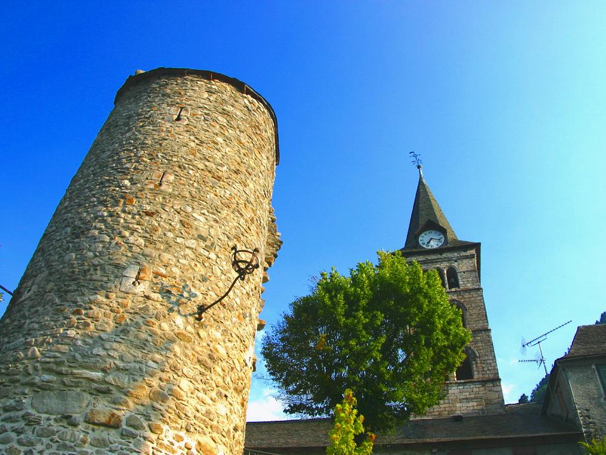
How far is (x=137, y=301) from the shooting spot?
5864mm

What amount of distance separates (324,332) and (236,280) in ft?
33.0

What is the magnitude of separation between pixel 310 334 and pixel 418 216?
21.7 meters

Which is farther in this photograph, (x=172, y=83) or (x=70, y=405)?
(x=172, y=83)

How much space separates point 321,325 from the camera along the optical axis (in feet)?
53.2

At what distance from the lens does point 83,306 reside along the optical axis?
18.7ft

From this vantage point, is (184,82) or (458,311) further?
(458,311)

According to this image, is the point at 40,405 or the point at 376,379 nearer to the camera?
the point at 40,405

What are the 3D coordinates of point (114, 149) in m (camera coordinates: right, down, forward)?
(-3.16, -1.31, 7.81)

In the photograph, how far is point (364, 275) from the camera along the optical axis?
17.1 meters

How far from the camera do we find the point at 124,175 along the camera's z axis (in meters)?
7.27

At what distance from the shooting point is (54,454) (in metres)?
4.66

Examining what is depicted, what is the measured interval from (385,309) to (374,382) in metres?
2.79

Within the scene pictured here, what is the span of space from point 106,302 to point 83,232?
4.46ft

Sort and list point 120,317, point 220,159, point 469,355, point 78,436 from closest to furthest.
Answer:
1. point 78,436
2. point 120,317
3. point 220,159
4. point 469,355

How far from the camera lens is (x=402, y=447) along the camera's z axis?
17.1 meters

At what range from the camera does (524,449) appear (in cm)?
1642

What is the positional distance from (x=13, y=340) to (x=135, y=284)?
4.98 feet

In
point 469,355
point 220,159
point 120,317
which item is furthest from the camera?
point 469,355

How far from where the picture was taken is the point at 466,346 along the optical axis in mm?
26493

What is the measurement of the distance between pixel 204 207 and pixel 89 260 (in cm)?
182

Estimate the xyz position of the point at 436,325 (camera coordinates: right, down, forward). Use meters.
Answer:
(4.55, 3.35, 15.84)

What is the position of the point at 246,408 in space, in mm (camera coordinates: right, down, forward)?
(-842, 2692, 6906)
